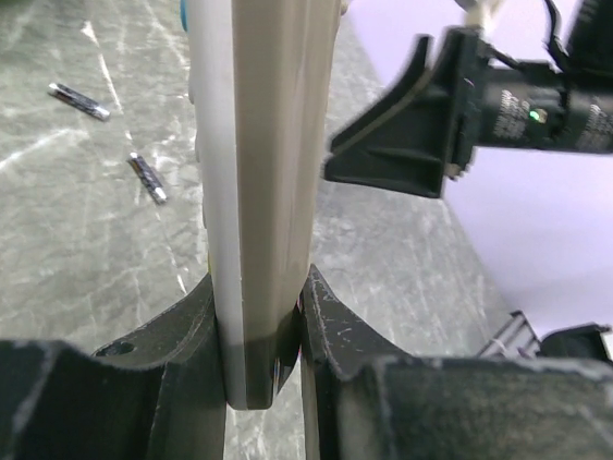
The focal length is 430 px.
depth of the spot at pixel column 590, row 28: 263 millimetres
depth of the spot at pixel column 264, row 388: 108 millimetres
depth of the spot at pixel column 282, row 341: 106 millimetres
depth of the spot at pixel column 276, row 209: 73 millimetres
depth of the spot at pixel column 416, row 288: 544 millimetres
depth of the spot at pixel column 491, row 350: 614 millimetres
